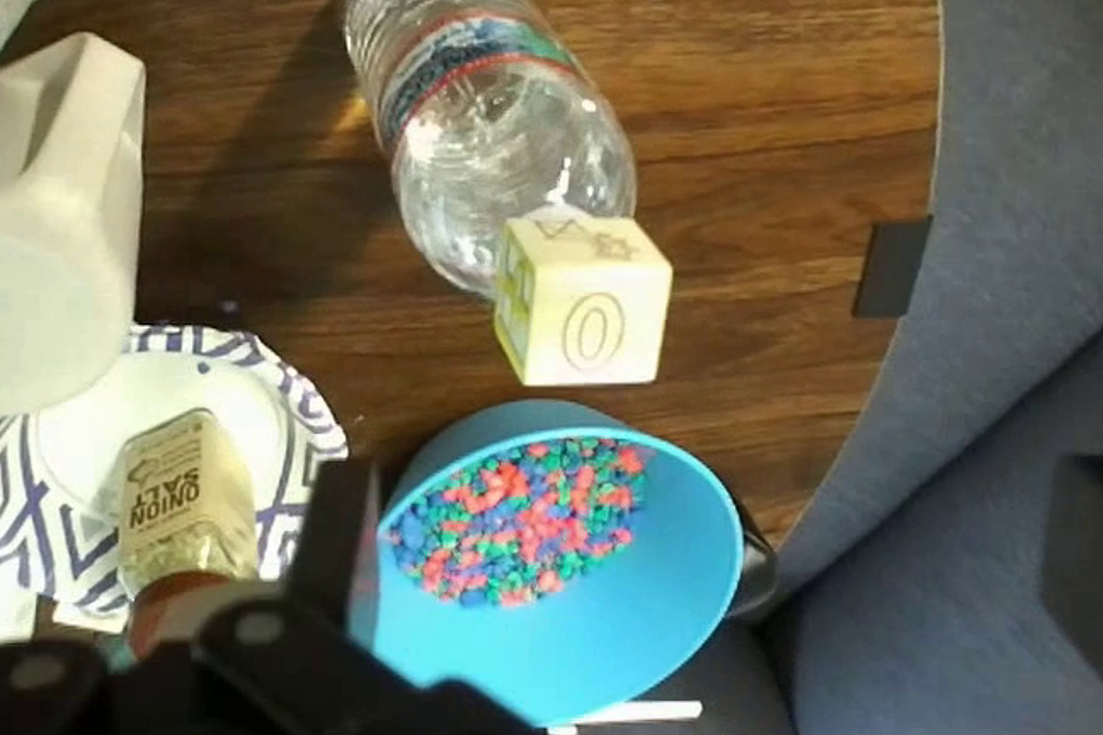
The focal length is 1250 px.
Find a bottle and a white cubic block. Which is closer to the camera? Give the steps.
Bottle: at (501, 140), depth ≈ 31.4 cm
White cubic block: at (584, 271), depth ≈ 26.4 cm
Comparison: 26.4 < 31.4
Closer: white cubic block
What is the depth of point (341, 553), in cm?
13.0
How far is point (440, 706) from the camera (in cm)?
9.6
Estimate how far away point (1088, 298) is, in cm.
151.8
